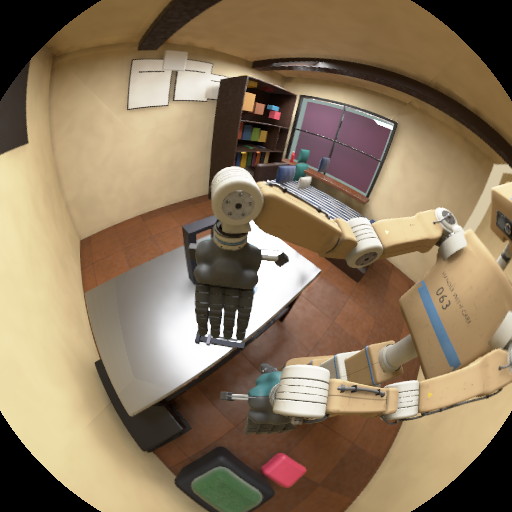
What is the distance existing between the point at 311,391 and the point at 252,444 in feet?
4.29

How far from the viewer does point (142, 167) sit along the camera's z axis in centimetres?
201.2

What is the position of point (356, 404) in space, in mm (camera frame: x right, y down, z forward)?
(154, 228, 179)

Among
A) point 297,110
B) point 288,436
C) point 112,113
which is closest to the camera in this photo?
point 288,436

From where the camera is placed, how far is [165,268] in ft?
3.01

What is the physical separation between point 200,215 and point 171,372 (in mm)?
2413

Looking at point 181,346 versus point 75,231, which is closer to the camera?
point 181,346

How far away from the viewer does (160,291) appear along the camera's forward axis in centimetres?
80.8

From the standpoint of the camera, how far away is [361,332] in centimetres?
159.1

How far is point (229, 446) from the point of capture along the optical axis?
73.4cm

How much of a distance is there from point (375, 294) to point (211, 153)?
321.5 centimetres

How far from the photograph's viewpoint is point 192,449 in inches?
26.00

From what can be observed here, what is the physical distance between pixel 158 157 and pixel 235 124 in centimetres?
120.6

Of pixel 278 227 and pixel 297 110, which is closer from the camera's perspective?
pixel 278 227

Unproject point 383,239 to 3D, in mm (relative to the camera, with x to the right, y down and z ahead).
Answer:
(310, -40, 362)

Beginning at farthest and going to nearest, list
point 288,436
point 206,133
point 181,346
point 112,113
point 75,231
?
1. point 206,133
2. point 75,231
3. point 112,113
4. point 288,436
5. point 181,346

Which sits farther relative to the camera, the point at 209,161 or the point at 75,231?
the point at 209,161

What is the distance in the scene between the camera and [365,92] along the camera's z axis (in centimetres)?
167.0

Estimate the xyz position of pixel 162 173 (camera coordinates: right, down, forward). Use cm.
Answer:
(-143.6, -126.7, 231.4)

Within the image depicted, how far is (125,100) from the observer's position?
3.920 feet

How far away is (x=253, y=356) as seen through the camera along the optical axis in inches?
51.58

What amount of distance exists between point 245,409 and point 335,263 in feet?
6.61

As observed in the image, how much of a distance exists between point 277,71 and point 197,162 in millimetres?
2465
